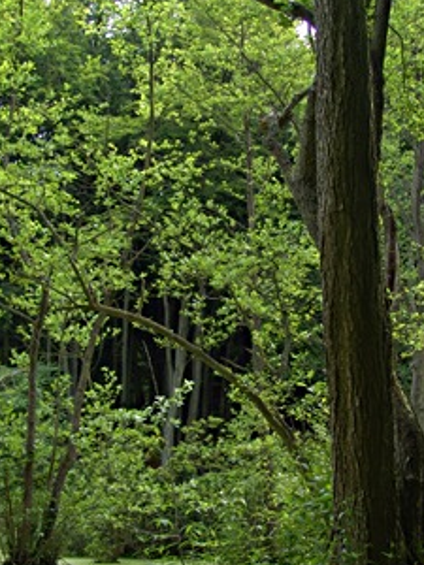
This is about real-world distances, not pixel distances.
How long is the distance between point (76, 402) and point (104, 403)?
0.39m

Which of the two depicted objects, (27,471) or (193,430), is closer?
(193,430)

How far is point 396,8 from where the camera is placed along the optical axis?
25.3ft

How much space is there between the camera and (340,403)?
378cm

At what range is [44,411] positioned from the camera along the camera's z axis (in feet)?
34.3

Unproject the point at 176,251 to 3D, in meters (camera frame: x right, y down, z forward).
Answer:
(-0.38, -0.33, 10.40)

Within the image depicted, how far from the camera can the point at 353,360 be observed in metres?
3.75

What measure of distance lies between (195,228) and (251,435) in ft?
7.87

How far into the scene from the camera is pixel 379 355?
378 centimetres

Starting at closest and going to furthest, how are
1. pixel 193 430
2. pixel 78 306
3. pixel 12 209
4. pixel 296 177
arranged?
pixel 296 177, pixel 78 306, pixel 193 430, pixel 12 209

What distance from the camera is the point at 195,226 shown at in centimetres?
1098

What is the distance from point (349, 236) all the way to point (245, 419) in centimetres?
625

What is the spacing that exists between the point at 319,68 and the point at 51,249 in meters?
5.72

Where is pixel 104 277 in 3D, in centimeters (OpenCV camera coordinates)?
(-102, -4, 922)

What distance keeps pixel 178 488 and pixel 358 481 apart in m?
0.80

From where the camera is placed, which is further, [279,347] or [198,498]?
[279,347]

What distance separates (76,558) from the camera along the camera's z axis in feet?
38.1

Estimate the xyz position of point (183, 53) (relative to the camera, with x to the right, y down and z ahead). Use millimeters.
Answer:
(-277, -2301, 9983)

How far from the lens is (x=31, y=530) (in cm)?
919

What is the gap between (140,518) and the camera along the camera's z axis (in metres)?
9.07

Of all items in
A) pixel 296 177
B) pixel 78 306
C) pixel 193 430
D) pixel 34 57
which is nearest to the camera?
pixel 296 177

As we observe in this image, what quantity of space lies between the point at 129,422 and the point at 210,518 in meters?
5.99

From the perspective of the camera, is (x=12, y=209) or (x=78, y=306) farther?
(x=12, y=209)
